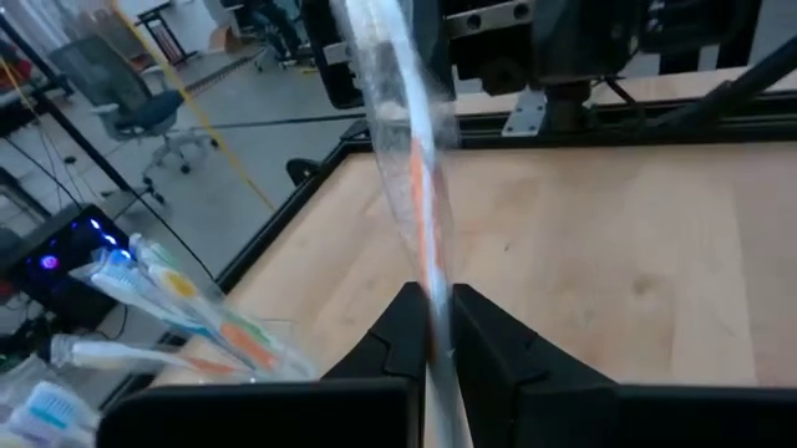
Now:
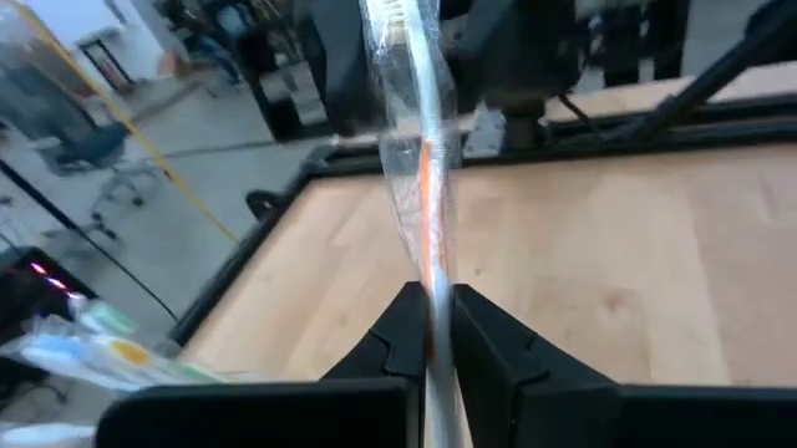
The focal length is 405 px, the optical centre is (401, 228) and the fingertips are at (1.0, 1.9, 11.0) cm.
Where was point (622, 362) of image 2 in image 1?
[642, 348]
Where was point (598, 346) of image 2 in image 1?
[620, 329]
